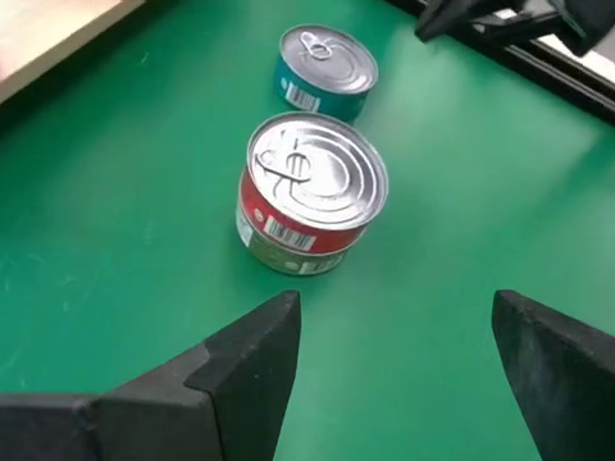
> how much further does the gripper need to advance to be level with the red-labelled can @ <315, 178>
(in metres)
~0.141m
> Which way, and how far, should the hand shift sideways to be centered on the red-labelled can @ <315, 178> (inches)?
1.5in to the left
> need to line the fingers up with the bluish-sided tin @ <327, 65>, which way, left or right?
left
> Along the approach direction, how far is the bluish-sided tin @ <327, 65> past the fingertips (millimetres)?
~275mm
